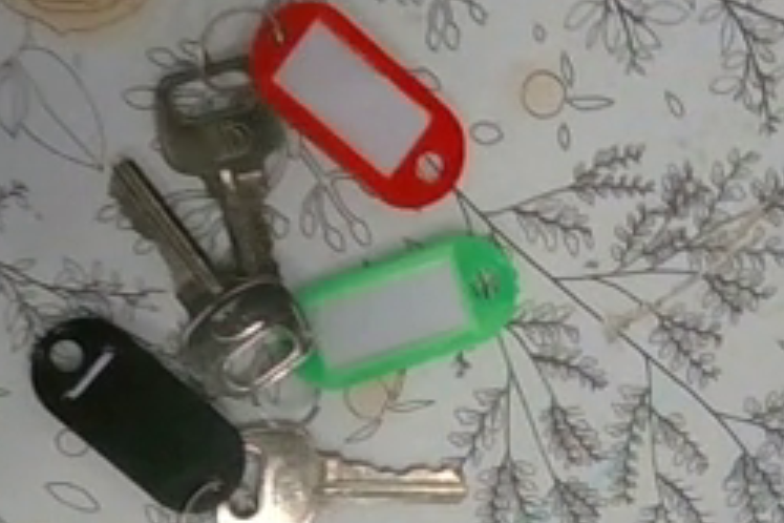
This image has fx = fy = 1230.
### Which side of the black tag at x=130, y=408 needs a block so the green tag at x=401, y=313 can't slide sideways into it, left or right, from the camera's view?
right

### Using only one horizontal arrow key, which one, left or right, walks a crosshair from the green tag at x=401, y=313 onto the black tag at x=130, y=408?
left

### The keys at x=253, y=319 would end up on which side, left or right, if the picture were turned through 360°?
left

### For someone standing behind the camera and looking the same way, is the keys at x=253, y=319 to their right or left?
left

